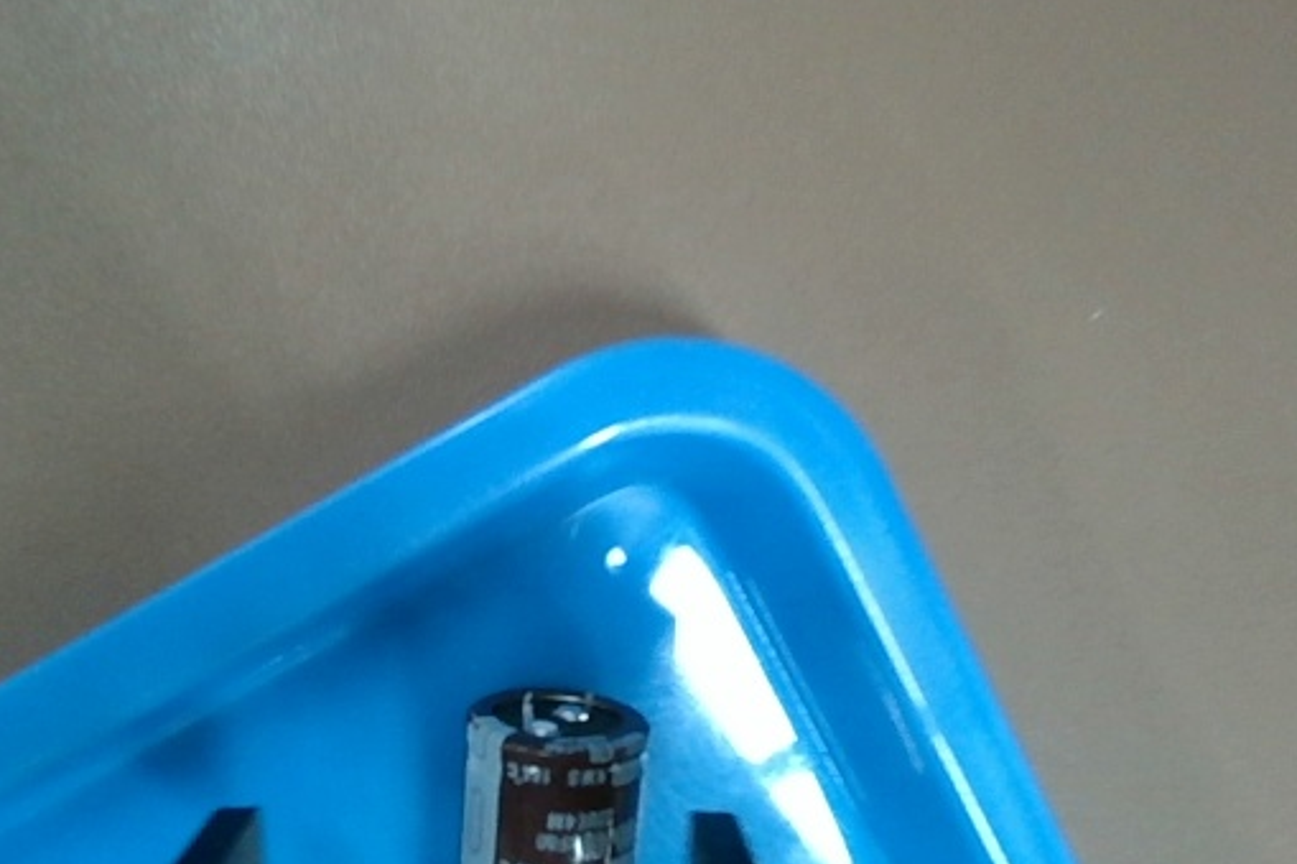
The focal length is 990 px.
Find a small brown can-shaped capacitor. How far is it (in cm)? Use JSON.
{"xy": [556, 855], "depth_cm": 15.1}
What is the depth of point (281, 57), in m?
0.16
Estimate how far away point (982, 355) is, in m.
0.18
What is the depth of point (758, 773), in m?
0.18
